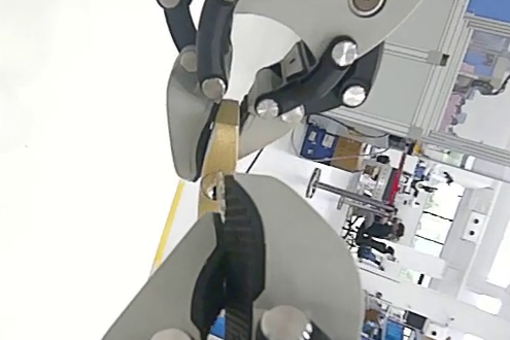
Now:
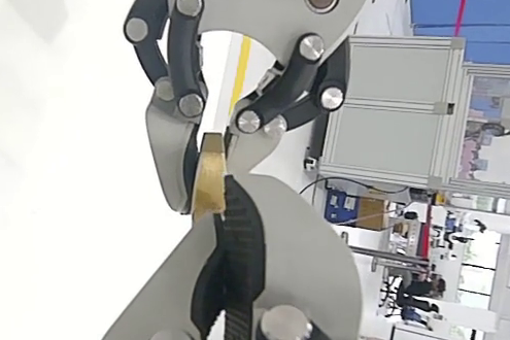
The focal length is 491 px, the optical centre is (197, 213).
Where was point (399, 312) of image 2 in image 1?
[356, 250]
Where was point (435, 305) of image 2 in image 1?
[391, 247]
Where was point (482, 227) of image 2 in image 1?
[449, 179]
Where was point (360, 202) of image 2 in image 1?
[338, 141]
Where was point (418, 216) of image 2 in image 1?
[391, 161]
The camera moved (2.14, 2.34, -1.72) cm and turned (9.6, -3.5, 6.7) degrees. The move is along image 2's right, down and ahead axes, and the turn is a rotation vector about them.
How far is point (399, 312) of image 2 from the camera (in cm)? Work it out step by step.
Same point in image 1: (356, 250)
Lens distortion: small
Corrected for the turn = (356, 250) rotated by (-9.6, 3.5, -6.7) degrees = (403, 314)
Shift in x = 403 − 399 = 4 px, too small to triangulate
Estimated depth ≈ 709.4 cm
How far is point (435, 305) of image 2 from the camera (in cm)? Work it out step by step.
Same point in image 1: (391, 247)
Lens distortion: small
Corrected for the turn = (391, 247) rotated by (-9.6, 3.5, -6.7) degrees = (439, 307)
Shift in x = 439 − 435 = 4 px, too small to triangulate
Estimated depth ≈ 680.7 cm
